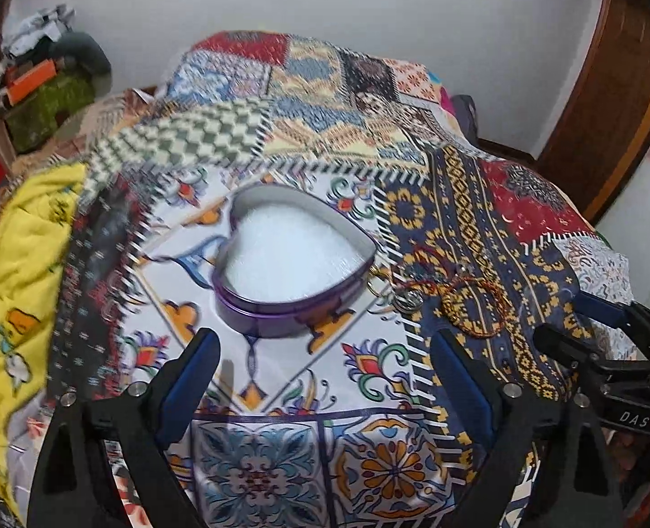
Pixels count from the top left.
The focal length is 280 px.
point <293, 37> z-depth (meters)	0.576
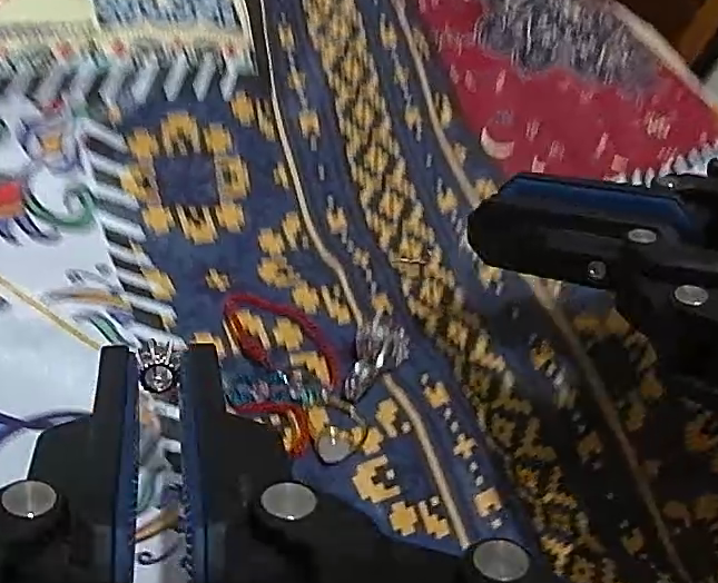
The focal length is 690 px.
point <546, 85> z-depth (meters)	0.280
